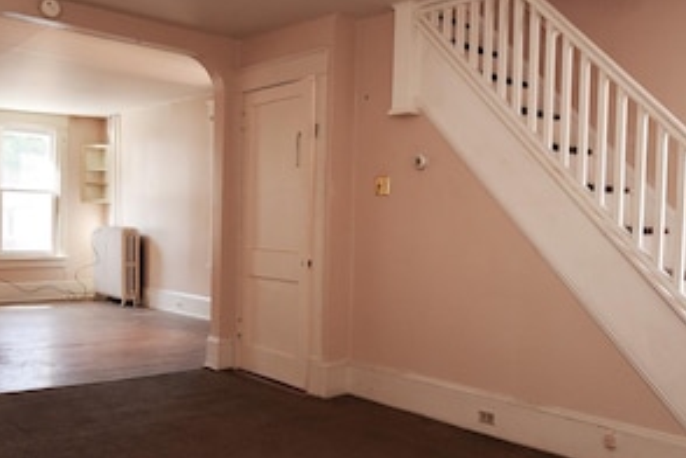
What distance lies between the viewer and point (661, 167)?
10.2ft

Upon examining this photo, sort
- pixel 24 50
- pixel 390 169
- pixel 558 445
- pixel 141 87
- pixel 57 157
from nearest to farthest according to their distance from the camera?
pixel 558 445, pixel 390 169, pixel 24 50, pixel 141 87, pixel 57 157

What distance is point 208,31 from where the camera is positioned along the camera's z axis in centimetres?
505

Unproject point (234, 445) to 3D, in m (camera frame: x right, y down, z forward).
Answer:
(-0.56, 1.12, 3.50)

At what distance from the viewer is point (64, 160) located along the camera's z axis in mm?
9456

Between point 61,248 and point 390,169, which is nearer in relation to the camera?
point 390,169

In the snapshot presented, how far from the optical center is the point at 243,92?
17.2ft

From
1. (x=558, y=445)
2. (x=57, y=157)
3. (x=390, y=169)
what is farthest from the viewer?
(x=57, y=157)

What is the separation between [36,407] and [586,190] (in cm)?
341

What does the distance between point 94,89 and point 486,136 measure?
5.37 metres

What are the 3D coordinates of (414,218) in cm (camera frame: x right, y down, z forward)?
(45, -6, 423)

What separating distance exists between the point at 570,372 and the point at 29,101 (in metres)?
7.54

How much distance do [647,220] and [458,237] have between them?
1.02 metres

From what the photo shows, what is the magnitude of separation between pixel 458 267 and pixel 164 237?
540 centimetres

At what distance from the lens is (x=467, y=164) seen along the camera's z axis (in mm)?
3910

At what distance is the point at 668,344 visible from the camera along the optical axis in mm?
3058

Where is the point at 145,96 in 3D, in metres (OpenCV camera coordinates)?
(-2.32, -1.55, 8.09)

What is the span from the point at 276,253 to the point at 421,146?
140 centimetres

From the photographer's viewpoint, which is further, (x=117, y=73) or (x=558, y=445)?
(x=117, y=73)

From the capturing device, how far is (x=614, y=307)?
3.24 meters

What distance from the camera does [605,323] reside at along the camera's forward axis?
3.28 m

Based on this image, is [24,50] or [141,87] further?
[141,87]

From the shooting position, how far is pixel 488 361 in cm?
380
